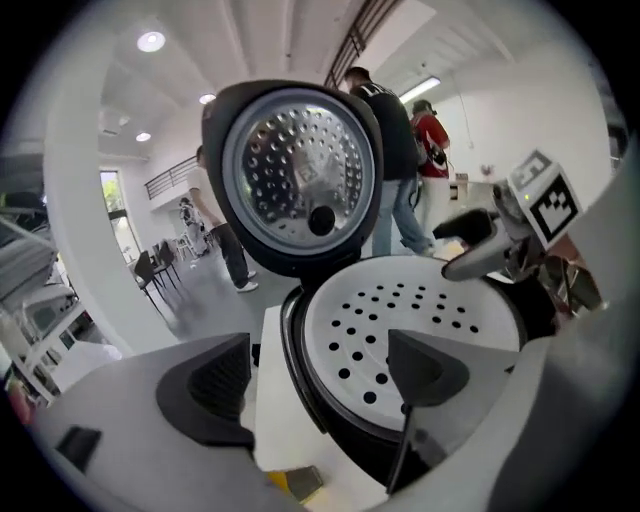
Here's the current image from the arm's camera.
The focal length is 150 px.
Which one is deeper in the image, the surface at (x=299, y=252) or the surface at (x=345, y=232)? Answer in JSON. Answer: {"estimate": "surface at (x=345, y=232)"}
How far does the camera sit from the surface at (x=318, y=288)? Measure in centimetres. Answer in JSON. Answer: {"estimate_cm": 21.4}
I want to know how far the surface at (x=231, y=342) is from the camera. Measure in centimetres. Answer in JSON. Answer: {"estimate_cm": 6.3}
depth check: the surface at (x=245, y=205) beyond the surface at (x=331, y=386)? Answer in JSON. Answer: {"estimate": true}
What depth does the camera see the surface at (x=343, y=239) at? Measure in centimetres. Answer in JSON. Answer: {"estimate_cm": 24.9}
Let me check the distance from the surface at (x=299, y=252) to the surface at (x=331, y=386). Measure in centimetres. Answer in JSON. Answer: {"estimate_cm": 16.0}
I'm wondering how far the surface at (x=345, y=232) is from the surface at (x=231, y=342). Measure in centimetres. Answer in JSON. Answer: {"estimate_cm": 22.2}
